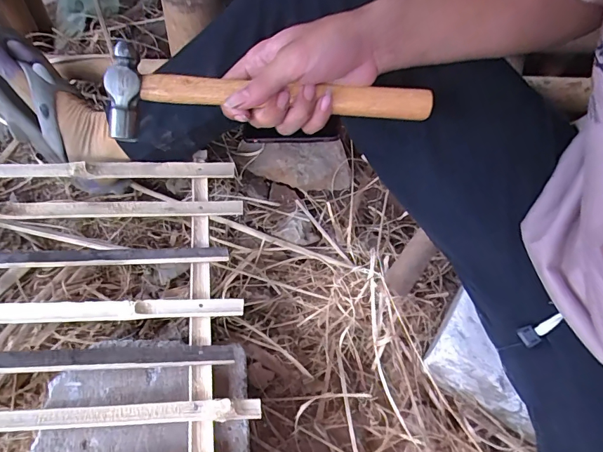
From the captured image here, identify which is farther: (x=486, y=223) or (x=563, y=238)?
(x=486, y=223)

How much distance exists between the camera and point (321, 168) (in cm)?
66.2

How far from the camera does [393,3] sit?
1.045ft

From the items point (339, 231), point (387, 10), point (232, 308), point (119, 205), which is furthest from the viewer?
point (339, 231)

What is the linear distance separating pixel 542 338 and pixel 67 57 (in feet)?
2.402

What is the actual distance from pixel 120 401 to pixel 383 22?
16.77 inches

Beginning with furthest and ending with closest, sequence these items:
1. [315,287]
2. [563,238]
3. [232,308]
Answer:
1. [315,287]
2. [232,308]
3. [563,238]

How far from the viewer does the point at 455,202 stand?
1.317ft

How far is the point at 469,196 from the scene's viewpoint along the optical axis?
399mm

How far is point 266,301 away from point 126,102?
336 mm

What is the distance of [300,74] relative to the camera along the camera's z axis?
0.304 m

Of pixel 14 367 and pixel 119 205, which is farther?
pixel 119 205

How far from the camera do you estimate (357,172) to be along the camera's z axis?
0.767 metres

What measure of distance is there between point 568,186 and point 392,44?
193 mm

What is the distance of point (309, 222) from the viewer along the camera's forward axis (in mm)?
633

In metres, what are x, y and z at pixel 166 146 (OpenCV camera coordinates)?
(-0.191, -0.112, 0.552)

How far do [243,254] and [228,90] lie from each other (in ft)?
1.024

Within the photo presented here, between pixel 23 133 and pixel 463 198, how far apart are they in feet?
1.945

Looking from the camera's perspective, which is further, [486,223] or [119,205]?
[119,205]

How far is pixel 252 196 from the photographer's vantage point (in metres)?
0.679

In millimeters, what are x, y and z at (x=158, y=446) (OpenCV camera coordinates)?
(-141, 217, 387)

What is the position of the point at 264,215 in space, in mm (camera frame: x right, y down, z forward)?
(-62, -18, 655)

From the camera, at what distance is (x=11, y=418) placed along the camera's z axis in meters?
0.361
